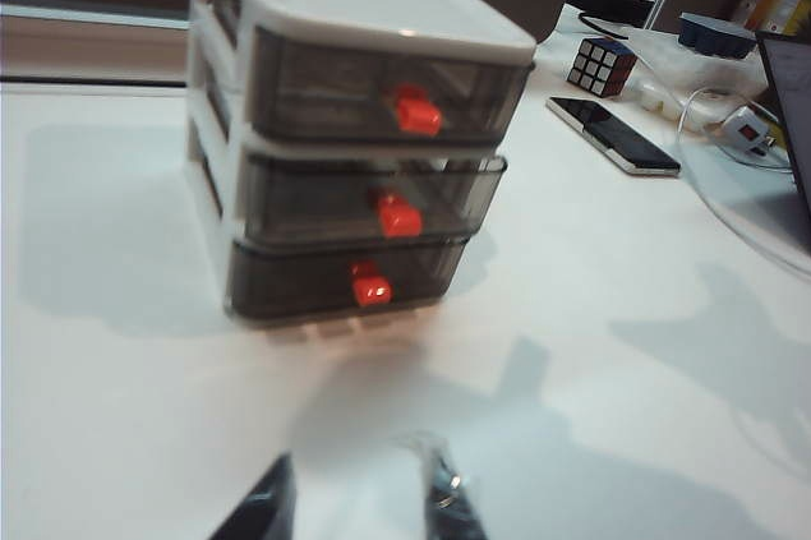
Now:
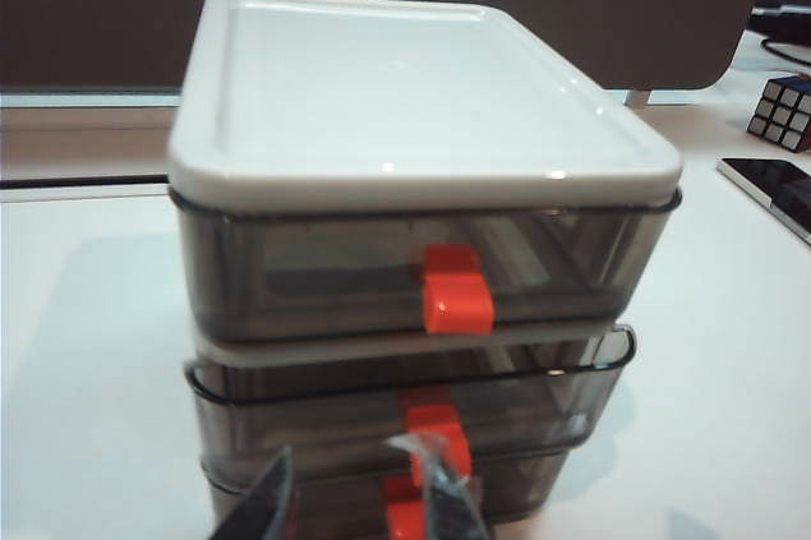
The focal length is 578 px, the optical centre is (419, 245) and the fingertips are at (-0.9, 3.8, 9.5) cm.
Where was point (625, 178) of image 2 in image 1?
[505, 48]
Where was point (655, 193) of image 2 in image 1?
[522, 60]
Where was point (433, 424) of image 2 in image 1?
[393, 204]
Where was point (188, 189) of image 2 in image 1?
[267, 22]
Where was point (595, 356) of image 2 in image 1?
[486, 167]
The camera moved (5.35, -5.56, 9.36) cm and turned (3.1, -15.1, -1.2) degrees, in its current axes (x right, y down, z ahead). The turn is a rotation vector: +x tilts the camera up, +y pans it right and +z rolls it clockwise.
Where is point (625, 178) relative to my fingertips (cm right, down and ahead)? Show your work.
Same point in image 1: (505, 48)
Lens distortion: small
Without the rotation = (505, 48) rotated by (-3.1, 15.1, 1.2) degrees = (672, 72)
Shift in y = 72 − 178 = -106 px
Pixels from centre = 72 − 245 = -173 px
Depth = (focal length × move down − pixels from centre × move ahead) ÷ shift = (578 × (-5.56) − (-173) × 9.36) ÷ (-106) = (-3213.68 − (-1619.28)) ÷ (-106) = -1594.4 ÷ (-106) = 15.0 cm
Right of the camera = (x − centre x) × depth ÷ focal length = (625 − 419) × 15.0 ÷ 578 = 5.3 cm
Down from the camera = (y − centre y) × depth ÷ focal length = (178 − 245) × 15.0 ÷ 578 = -1.7 cm
Offset = (right, down, depth) − fingertips = (5.3, -1.7, 15.0) − (-0.9, 3.8, 9.5) = (6.2, -5.5, 5.5) cm
If I closed now, would that point be between the fingertips? no
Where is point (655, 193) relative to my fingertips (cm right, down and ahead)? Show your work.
Same point in image 1: (522, 60)
Lens distortion: small
Without the rotation = (522, 60) rotated by (-3.1, 15.1, 1.2) degrees = (692, 83)
Shift in y = 83 − 193 = -110 px
Pixels from centre = 83 − 245 = -162 px
Depth = (focal length × move down − pixels from centre × move ahead) ÷ shift = (578 × (-5.56) − (-162) × 9.36) ÷ (-110) = (-3213.68 − (-1516.32)) ÷ (-110) = -1697.36 ÷ (-110) = 15.4 cm
Right of the camera = (x − centre x) × depth ÷ focal length = (655 − 419) × 15.4 ÷ 578 = 6.3 cm
Down from the camera = (y − centre y) × depth ÷ focal length = (193 − 245) × 15.4 ÷ 578 = -1.4 cm
Offset = (right, down, depth) − fingertips = (6.3, -1.4, 15.4) − (-0.9, 3.8, 9.5) = (7.2, -5.2, 5.9) cm
If I closed now, would that point be between the fingertips? no
